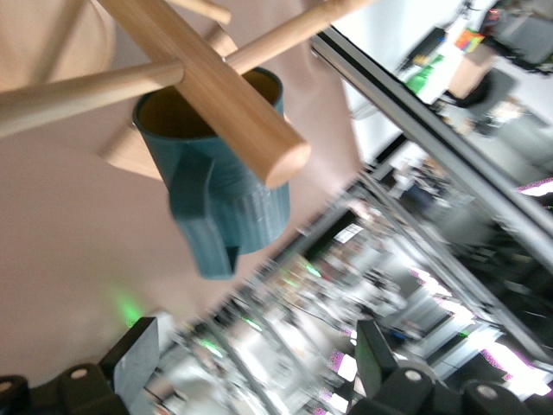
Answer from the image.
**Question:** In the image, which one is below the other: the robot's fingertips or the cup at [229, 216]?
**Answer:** the robot's fingertips

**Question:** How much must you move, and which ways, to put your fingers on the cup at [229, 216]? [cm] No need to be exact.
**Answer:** 2 cm left, then 6 cm up, then 2 cm forward

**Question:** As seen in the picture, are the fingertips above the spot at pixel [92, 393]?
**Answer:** yes

